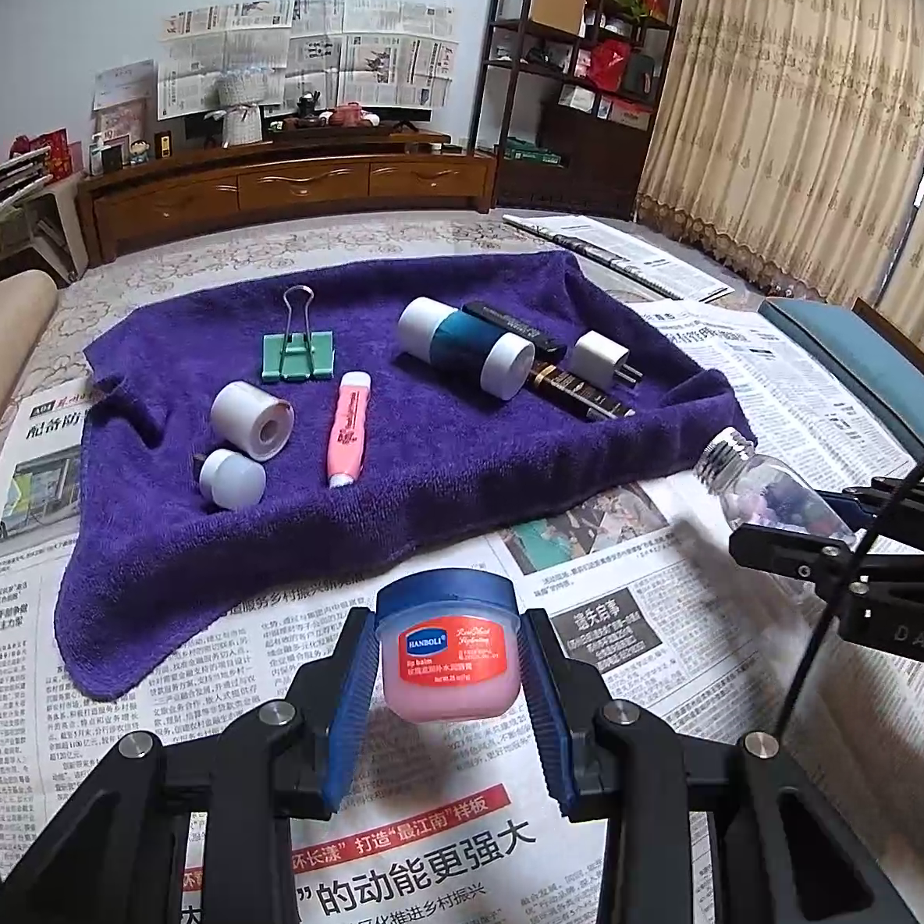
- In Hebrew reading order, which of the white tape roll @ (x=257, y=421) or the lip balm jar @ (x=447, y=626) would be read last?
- the white tape roll
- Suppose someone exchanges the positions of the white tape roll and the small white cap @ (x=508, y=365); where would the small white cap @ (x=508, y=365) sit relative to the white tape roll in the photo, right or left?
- left
